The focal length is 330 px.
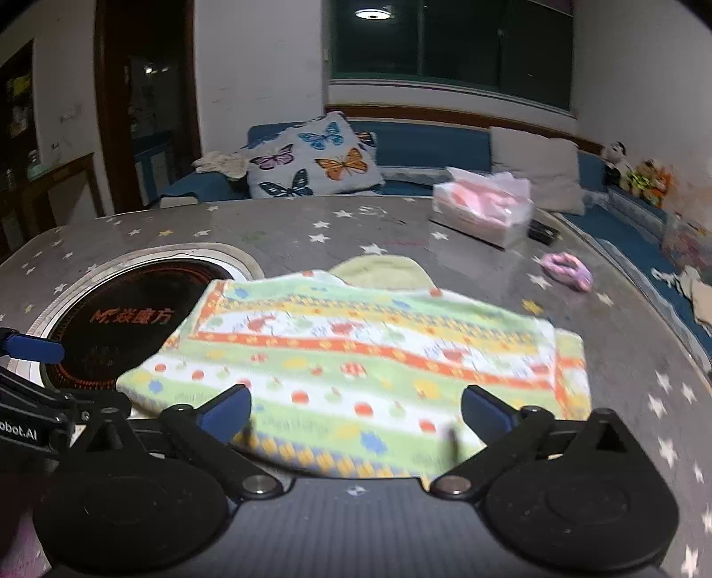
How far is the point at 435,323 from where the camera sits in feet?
0.76

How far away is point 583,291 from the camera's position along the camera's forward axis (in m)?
0.31

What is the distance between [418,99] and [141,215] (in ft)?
6.93

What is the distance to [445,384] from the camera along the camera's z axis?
0.19 meters

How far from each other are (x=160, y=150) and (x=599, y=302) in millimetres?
3605

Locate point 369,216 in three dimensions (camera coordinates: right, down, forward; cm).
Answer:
(1.9, -13.1, 46.1)

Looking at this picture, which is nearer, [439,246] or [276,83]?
[439,246]

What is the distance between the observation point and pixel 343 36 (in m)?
1.85

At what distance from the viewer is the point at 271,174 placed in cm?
137.8

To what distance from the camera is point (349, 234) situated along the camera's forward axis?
0.41 metres

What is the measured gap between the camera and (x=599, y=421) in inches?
2.73

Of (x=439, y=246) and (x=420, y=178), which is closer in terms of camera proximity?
(x=439, y=246)

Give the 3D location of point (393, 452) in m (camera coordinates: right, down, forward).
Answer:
(0.018, 0.072, 0.153)

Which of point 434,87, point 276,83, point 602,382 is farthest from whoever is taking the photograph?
point 434,87

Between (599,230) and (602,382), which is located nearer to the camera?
(602,382)

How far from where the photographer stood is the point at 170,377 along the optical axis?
0.19 metres

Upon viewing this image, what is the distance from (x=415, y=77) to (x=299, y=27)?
1041 mm

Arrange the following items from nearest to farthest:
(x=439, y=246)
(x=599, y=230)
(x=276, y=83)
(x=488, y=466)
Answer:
(x=488, y=466), (x=439, y=246), (x=599, y=230), (x=276, y=83)

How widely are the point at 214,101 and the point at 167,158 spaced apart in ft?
5.51

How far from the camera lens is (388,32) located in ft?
6.00

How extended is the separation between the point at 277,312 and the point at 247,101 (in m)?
1.92

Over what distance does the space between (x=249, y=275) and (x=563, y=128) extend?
2.86 m

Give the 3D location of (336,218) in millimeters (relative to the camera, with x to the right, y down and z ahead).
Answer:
(-28, -125, 453)
